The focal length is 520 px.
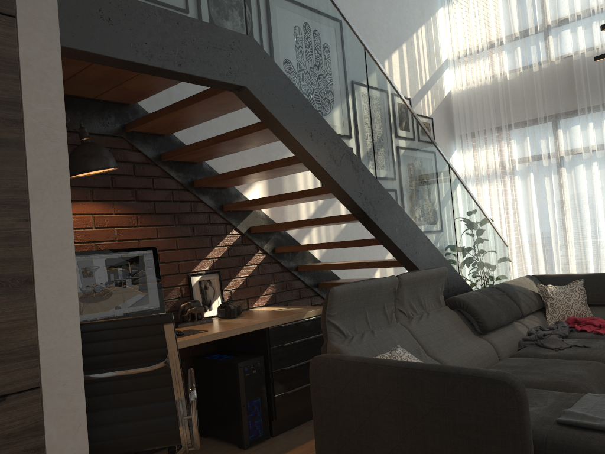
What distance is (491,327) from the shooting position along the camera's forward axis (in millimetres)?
3516

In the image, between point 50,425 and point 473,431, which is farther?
point 473,431

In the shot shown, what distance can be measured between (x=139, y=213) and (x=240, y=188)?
90 centimetres

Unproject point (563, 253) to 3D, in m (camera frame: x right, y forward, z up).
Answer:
(2.98, 5.97, -0.31)

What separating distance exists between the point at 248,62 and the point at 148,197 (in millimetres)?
1318

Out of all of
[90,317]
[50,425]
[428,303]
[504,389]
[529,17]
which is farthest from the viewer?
[529,17]

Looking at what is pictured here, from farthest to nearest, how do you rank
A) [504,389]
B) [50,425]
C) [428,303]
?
[428,303], [504,389], [50,425]

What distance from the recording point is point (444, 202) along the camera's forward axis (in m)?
4.08

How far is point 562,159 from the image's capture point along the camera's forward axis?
6.05 meters

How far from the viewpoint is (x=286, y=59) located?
2866 millimetres

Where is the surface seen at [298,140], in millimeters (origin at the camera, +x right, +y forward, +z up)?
(-21, 2814, 465)

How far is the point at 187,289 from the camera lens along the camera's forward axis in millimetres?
3644

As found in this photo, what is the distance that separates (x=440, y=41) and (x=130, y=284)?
5.45 m

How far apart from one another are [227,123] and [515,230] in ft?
13.0

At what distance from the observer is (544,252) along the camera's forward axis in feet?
20.0

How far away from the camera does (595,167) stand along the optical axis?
584 centimetres

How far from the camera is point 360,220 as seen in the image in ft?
10.8

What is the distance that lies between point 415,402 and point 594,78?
497cm

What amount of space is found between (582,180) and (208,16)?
5003mm

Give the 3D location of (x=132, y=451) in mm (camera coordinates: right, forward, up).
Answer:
(-688, 2121, -910)

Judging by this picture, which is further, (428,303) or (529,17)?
(529,17)

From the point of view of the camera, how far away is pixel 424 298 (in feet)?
11.2

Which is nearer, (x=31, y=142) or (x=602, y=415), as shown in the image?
(x=31, y=142)
